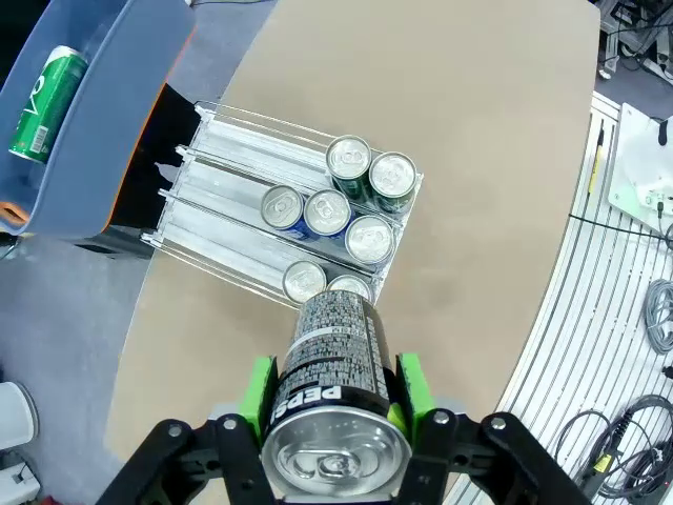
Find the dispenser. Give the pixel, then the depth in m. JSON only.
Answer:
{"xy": [243, 201], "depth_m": 0.571}

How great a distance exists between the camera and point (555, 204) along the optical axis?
1.665ft

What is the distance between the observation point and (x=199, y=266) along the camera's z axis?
1.897 feet

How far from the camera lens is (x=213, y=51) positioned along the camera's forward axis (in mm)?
1659

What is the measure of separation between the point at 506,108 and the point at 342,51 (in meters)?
0.284

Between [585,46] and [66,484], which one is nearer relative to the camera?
[585,46]

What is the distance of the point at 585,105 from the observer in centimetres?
50.8

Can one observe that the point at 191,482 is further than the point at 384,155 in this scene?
No

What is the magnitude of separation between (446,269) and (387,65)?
33.7cm

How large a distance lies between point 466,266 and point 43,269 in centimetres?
216.0

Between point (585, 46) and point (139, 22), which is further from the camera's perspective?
point (585, 46)

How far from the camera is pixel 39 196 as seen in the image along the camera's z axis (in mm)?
238

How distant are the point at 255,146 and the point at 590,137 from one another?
65.2 cm

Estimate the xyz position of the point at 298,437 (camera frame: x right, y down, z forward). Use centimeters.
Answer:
(-1.2, 5.5, 10.4)

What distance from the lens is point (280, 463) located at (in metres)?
0.107

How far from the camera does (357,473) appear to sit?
0.350 feet

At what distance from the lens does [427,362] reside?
52.0cm

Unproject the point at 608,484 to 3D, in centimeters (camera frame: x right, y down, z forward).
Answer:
(58.1, 49.4, 55.1)

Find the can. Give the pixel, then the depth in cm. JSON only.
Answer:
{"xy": [328, 368], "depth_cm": 12.2}
